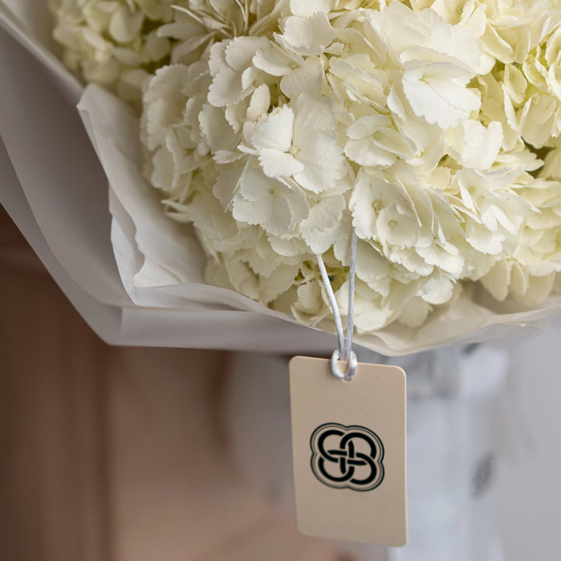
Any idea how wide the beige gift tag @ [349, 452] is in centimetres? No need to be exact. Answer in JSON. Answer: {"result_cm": 5}
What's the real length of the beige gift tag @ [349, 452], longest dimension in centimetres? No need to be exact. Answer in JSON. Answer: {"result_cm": 8}
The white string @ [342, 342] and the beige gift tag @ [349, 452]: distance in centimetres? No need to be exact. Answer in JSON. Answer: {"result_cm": 6}
